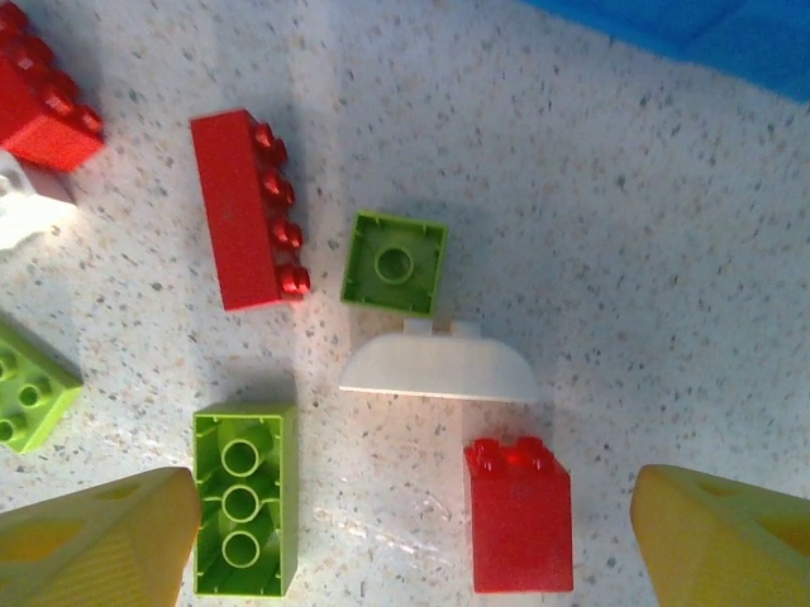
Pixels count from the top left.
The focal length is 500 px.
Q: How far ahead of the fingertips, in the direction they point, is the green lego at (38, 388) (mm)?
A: 79 mm.
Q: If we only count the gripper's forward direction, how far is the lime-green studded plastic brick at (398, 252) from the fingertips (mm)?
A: 93 mm.
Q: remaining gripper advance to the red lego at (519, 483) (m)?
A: 0.048 m.
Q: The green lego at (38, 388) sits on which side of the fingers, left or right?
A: Left.
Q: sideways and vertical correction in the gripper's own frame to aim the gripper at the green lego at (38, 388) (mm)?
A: Left: 136 mm, down: 34 mm.
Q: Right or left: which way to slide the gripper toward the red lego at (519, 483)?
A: Right.
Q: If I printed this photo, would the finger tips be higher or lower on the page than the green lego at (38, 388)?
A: Lower.
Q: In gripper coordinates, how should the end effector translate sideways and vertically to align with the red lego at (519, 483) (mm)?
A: Right: 34 mm, down: 46 mm.
